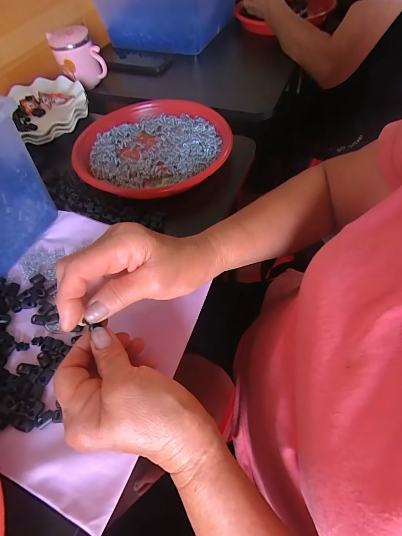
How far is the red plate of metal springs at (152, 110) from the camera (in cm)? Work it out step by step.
Edge pixels: (71, 164), (233, 137)
Real span ≈ 25.4 cm
Span in the image = √((233 − 71)² + (164 − 137)²) = 164 px
Focal length ≈ 270 px
Distance from the camera = focal length × real span ÷ span in the image = 270 × 25.4 ÷ 164 = 41.8 cm
